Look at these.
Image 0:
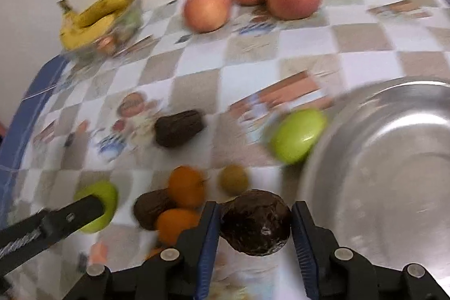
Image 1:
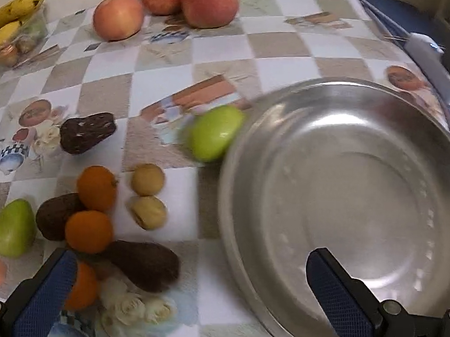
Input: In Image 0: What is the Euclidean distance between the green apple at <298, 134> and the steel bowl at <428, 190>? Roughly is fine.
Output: Estimated: 122 mm.
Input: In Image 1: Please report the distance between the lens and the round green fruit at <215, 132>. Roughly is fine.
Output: Roughly 194 mm.
